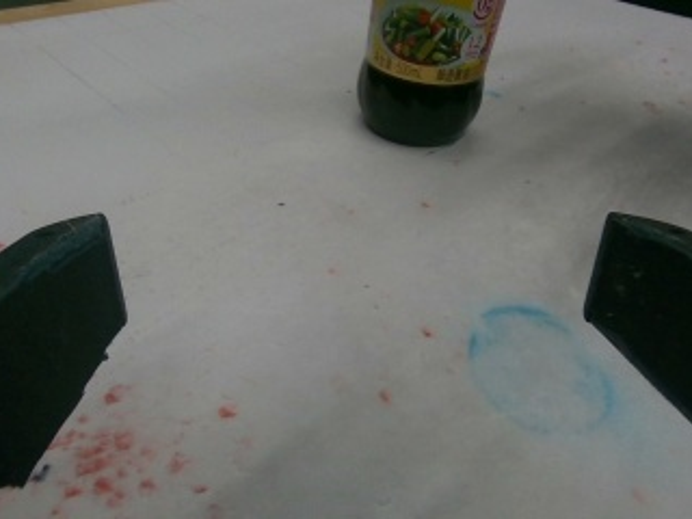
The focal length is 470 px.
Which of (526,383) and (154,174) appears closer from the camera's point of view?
(526,383)

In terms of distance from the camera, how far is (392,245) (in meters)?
0.234

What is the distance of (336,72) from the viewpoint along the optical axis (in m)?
0.370

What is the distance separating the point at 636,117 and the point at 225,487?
0.381 metres

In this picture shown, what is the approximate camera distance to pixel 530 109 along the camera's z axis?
0.355 m

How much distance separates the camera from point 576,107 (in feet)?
1.193

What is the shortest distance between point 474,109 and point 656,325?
0.821 feet

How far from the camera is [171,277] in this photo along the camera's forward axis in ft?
0.671

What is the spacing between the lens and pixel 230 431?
0.518ft

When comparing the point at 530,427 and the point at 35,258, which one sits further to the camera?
the point at 530,427

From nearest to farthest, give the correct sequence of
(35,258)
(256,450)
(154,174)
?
1. (35,258)
2. (256,450)
3. (154,174)

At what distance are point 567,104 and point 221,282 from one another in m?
0.304

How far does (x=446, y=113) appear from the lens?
0.288 metres

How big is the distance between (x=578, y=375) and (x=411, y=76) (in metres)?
0.184

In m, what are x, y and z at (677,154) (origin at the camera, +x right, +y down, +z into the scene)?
(0.226, -0.071, 0.324)

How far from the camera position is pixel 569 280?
22.7 centimetres

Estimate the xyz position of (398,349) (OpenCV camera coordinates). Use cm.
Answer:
(2.1, 3.6, 19.0)

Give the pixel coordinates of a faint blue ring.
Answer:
(539, 366)
